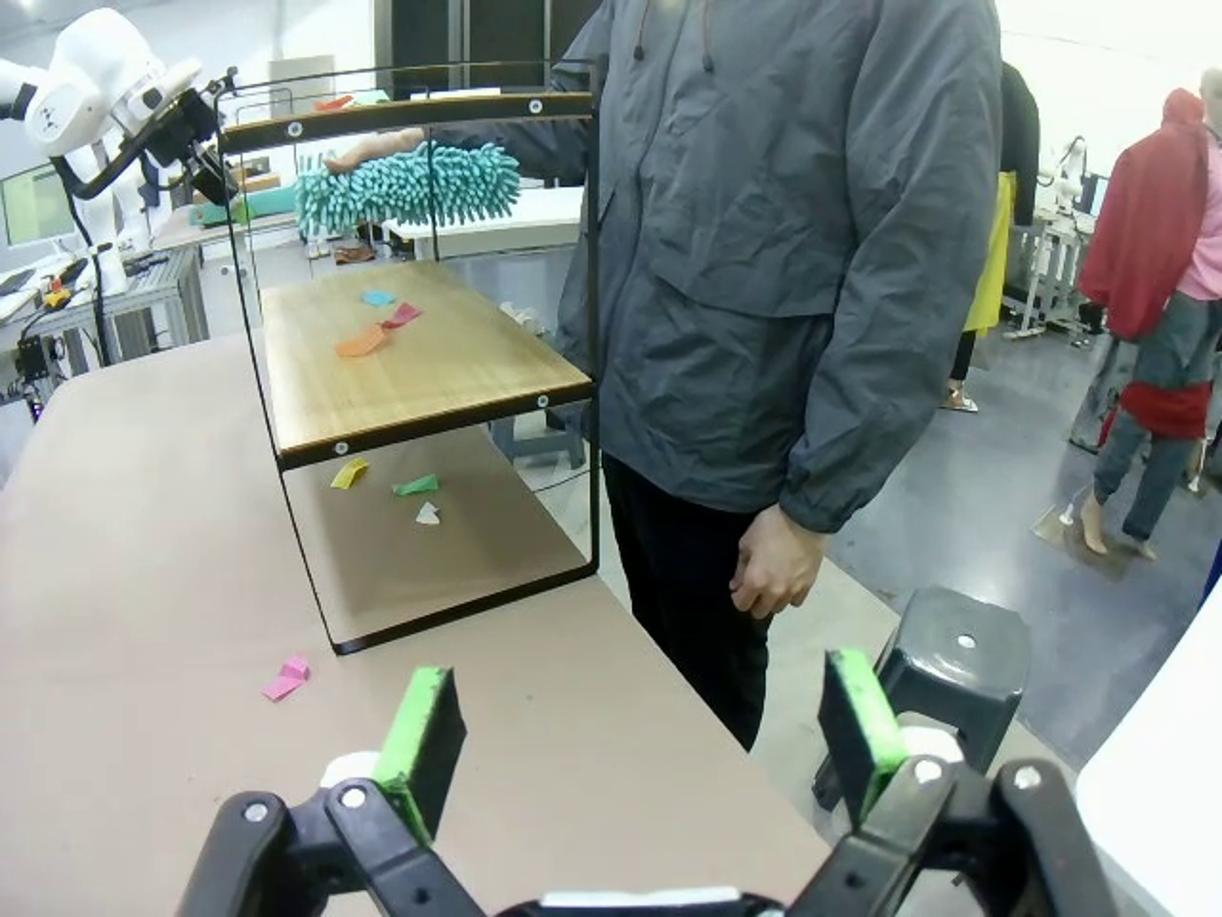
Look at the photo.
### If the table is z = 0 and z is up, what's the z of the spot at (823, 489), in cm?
5.3 cm

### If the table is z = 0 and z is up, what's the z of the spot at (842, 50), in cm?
39.7 cm

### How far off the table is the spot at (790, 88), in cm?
36.0 cm

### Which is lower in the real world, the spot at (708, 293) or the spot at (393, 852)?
the spot at (708, 293)

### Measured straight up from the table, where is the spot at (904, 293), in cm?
21.7 cm

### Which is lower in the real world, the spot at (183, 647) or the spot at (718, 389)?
the spot at (183, 647)

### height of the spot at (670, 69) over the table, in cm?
37.3 cm

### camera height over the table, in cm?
34.3 cm

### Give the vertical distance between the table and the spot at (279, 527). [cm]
0.0 cm

